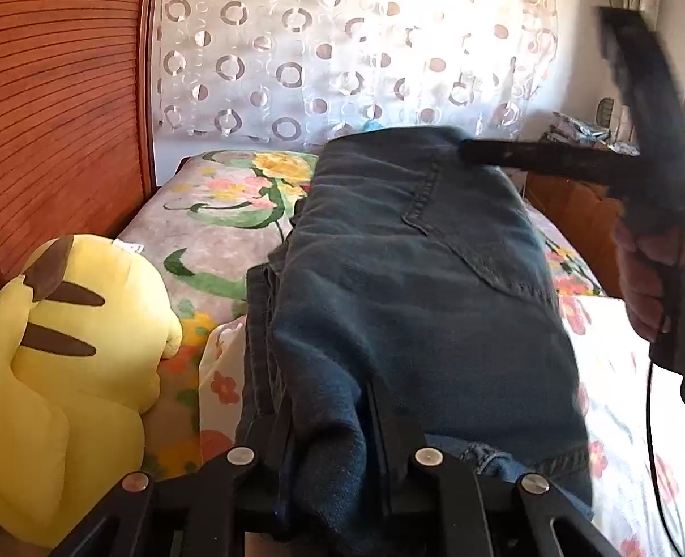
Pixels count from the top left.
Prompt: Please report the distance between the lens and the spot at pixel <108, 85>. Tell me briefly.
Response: 0.60 m, roughly.

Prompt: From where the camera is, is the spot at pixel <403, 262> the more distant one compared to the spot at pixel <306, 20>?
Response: No

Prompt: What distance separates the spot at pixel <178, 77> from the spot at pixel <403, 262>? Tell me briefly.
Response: Somewhere around 1.91 m.

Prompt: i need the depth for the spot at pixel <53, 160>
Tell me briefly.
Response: Around 0.47 m.

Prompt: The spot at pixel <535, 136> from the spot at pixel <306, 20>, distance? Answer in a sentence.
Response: They're about 1.45 m apart.

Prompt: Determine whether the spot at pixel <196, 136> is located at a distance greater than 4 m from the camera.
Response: No

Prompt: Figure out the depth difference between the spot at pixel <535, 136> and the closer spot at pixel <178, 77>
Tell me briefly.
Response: Around 0.31 m deeper.

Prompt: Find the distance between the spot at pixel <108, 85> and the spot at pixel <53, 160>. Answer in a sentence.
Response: That's roughly 0.26 m.

